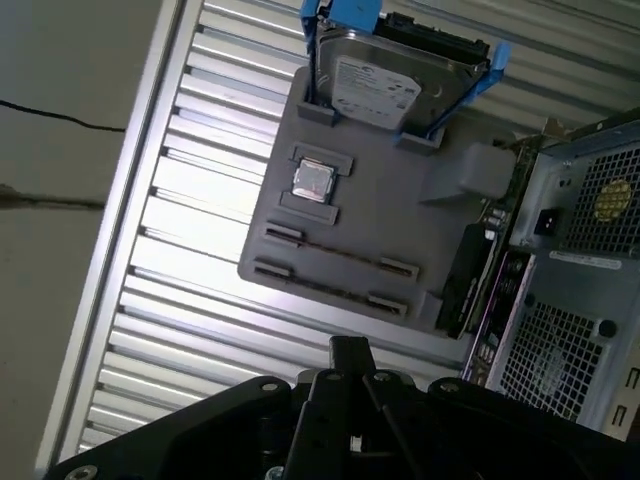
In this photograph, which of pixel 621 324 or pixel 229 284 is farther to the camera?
pixel 229 284

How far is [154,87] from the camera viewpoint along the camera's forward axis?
14.36 inches

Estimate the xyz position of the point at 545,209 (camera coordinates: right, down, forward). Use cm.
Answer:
(19.9, -3.1, 34.7)

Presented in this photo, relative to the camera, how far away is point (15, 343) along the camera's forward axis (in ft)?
3.783

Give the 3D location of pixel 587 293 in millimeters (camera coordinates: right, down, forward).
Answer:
(172, 32, 252)

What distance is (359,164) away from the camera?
0.365 m

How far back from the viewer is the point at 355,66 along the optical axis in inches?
10.00

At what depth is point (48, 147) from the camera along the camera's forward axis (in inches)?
44.82

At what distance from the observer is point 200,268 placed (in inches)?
14.78

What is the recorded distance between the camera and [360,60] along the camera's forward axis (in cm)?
24.4

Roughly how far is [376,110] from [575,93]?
20.8cm

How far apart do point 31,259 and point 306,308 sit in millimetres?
1133

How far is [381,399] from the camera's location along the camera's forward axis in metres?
0.100

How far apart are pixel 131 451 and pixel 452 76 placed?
0.780ft

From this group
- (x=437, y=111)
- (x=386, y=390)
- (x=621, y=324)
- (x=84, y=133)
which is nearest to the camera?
(x=386, y=390)

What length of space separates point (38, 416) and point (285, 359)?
1186mm

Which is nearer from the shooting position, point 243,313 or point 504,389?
point 504,389

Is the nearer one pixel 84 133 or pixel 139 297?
pixel 139 297

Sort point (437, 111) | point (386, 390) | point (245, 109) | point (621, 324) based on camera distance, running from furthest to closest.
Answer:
1. point (245, 109)
2. point (437, 111)
3. point (621, 324)
4. point (386, 390)

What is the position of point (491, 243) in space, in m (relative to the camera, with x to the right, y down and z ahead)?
(0.130, -0.001, 0.299)

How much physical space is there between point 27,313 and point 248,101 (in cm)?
116.4

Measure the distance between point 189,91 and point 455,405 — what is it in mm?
361

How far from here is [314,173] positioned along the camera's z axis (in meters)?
0.353
